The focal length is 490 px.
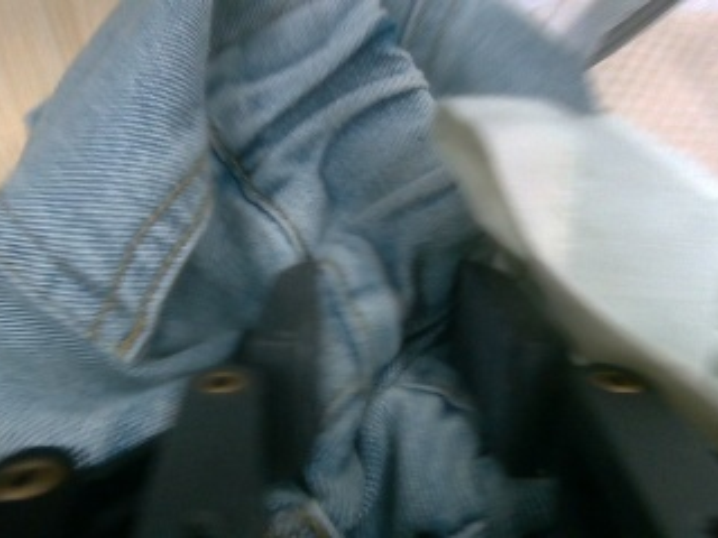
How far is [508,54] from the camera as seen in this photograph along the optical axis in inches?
5.27

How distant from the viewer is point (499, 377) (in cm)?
8.1

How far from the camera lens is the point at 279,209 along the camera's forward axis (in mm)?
115

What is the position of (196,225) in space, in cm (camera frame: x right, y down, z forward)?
(-3.1, -0.8, 9.0)

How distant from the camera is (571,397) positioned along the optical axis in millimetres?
69

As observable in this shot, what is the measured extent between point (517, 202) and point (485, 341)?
0.025 meters

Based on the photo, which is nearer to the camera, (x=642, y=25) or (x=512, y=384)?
(x=512, y=384)

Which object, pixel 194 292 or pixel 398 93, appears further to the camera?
pixel 398 93

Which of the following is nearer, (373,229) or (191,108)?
(191,108)

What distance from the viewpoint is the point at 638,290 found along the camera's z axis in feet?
0.246

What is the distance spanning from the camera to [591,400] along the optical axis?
0.065 m

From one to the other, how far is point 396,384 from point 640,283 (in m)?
0.047

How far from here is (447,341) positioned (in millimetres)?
112

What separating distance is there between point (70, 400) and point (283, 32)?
0.330 ft

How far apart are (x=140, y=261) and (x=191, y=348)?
0.77 inches

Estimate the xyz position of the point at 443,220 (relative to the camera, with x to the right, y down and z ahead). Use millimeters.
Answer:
(19, -11, 111)

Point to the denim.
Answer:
(205, 169)

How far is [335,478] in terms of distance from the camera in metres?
0.088
